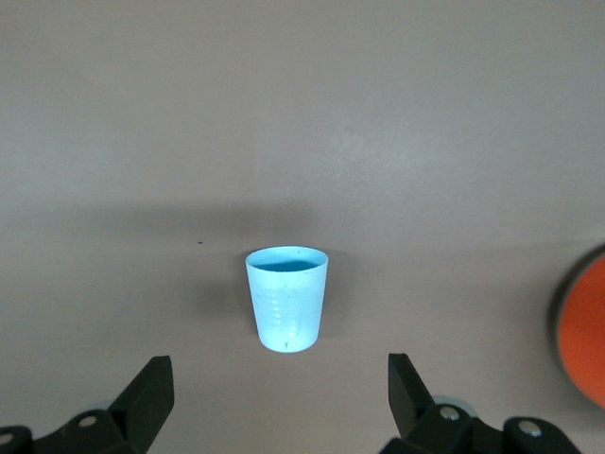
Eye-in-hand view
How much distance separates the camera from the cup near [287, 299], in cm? 30.0
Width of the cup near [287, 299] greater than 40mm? yep
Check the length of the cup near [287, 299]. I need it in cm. 9.8
